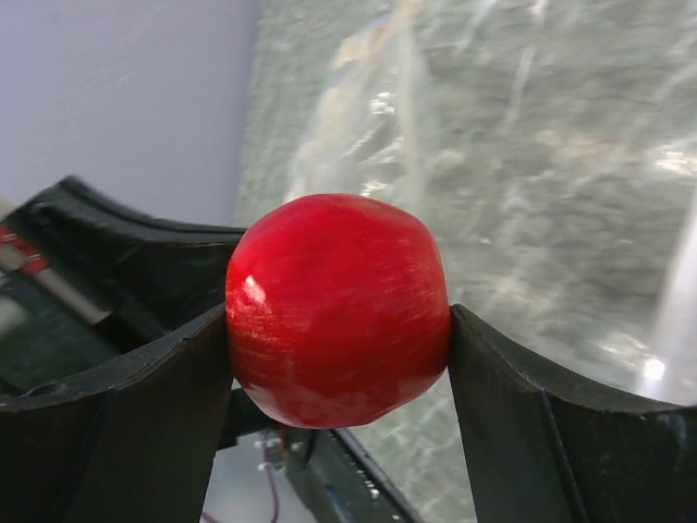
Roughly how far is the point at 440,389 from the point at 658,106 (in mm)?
251

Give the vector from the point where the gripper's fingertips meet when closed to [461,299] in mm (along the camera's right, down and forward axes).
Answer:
(89, 13, 191)

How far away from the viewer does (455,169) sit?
1.124 ft

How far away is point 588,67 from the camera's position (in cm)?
25.7

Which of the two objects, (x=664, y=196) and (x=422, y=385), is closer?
(x=422, y=385)

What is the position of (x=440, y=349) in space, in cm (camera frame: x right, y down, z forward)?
(2.5, 2.7, 12.7)

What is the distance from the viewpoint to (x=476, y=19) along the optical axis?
32.4cm

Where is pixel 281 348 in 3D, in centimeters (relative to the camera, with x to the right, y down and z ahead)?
(-2.0, 2.4, 11.4)

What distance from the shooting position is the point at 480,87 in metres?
0.322

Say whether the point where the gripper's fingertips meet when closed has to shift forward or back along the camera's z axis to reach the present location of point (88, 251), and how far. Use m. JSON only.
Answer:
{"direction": "forward", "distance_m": 0.026}

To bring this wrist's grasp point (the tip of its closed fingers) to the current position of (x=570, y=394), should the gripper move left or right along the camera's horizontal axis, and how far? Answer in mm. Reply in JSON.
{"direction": "right", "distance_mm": 41}

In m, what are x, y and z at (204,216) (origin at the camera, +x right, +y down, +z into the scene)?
(-0.268, -0.075, 0.751)

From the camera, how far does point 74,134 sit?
0.609 meters

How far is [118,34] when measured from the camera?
1.962 feet

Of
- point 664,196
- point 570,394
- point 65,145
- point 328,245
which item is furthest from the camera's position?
point 65,145

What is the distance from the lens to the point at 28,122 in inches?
22.70

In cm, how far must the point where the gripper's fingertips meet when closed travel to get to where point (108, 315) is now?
10.2

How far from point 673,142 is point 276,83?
51.2cm

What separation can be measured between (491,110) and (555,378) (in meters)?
0.275

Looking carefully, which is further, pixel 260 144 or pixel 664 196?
pixel 260 144

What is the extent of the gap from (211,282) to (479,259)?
0.665ft

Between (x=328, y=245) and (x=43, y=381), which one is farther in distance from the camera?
(x=43, y=381)

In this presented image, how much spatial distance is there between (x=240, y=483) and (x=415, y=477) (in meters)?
0.450

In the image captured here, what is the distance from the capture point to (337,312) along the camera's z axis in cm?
11.3

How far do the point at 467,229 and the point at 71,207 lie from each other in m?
0.260

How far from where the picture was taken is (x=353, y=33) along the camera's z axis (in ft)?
1.488

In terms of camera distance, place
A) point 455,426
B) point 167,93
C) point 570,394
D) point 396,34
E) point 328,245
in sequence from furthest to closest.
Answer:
1. point 167,93
2. point 396,34
3. point 455,426
4. point 328,245
5. point 570,394
